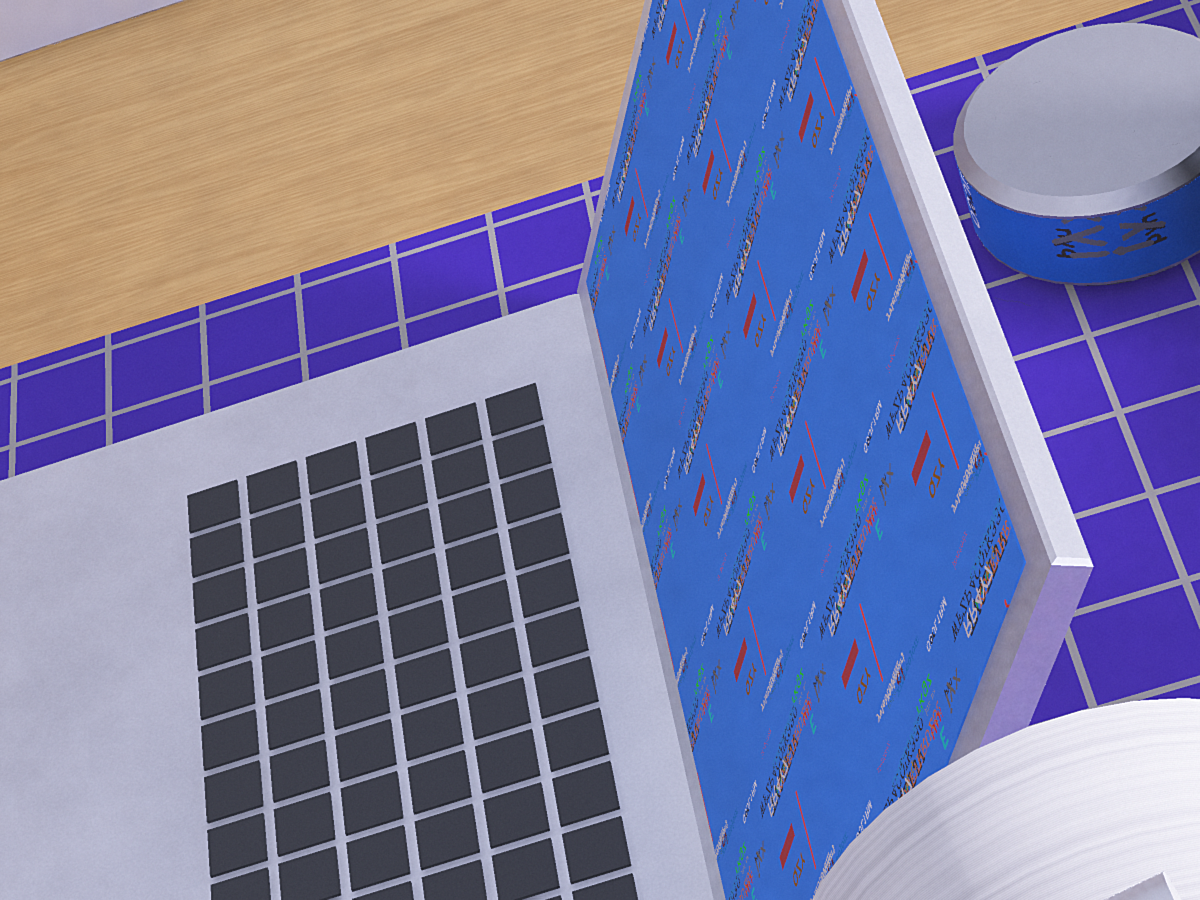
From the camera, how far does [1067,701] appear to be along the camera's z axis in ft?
2.455

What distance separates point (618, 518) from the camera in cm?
82.4

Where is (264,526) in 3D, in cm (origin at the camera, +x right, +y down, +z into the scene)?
(-9.9, 2.3, 86.3)

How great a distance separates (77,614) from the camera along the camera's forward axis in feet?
2.827

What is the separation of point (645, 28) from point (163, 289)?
1.541m

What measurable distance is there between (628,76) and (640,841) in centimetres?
23.3

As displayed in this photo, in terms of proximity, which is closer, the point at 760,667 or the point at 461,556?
the point at 760,667

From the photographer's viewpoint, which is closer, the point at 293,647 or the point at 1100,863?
the point at 1100,863

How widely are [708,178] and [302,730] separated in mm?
189

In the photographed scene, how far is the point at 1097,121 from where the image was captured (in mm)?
848

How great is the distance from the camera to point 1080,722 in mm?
431

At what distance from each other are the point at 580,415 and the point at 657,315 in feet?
0.223

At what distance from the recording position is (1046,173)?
2.751 feet

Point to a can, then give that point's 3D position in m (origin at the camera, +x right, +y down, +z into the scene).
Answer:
(1087, 155), at (0.140, -0.084, 0.839)

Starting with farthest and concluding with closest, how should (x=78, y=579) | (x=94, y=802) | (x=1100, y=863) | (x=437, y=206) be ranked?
(x=437, y=206) > (x=78, y=579) > (x=94, y=802) > (x=1100, y=863)

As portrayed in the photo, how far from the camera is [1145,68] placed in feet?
2.816

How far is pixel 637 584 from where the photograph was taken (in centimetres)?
80.4

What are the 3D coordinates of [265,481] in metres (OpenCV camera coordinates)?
(-0.100, 0.009, 0.877)
